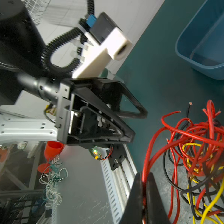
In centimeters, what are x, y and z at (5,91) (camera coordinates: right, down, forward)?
(-14.6, -2.8, 22.4)

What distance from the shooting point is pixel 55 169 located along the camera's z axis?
0.78 meters

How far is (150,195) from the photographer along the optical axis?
6.8 centimetres

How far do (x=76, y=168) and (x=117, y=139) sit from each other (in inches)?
21.14

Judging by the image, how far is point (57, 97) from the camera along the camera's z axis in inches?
8.20

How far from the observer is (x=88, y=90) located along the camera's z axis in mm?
157

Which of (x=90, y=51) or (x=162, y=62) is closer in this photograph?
(x=90, y=51)

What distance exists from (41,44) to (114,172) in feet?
1.17

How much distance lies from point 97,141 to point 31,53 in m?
0.13

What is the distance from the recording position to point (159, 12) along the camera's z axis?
20.68 inches

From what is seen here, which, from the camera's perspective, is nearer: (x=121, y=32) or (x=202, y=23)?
(x=121, y=32)

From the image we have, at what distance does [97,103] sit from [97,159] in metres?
0.38

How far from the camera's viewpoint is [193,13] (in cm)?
35.5

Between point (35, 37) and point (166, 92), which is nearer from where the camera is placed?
point (35, 37)

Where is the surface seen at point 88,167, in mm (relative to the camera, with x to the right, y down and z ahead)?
(-82, 207, 548)

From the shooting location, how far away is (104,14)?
0.523 feet

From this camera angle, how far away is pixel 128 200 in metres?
0.07
